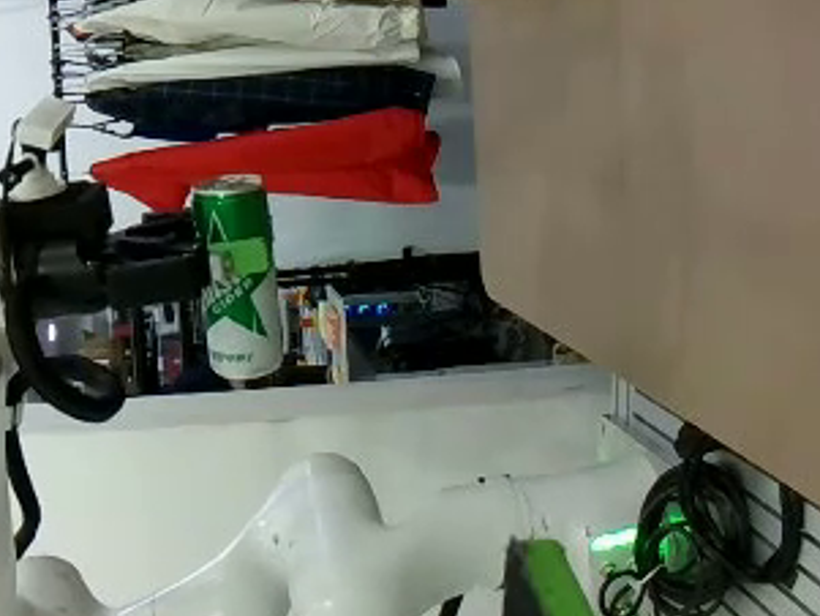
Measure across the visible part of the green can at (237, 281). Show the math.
Physical size ≈ 4.7 cm
Edge pixels: (207, 285), (277, 276)
Apparent size = √((277 − 207)² + (285 − 276)²) = 71 px
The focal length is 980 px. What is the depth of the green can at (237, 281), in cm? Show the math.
Distance from the camera = focal length × physical size / apparent size = 980 × 4.7 / 71 = 64.9 cm
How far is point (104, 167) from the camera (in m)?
2.13
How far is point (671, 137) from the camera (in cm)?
63.5
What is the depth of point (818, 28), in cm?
45.0
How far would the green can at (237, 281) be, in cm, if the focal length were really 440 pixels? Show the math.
Distance from the camera = focal length × physical size / apparent size = 440 × 4.7 / 71 = 29.1 cm
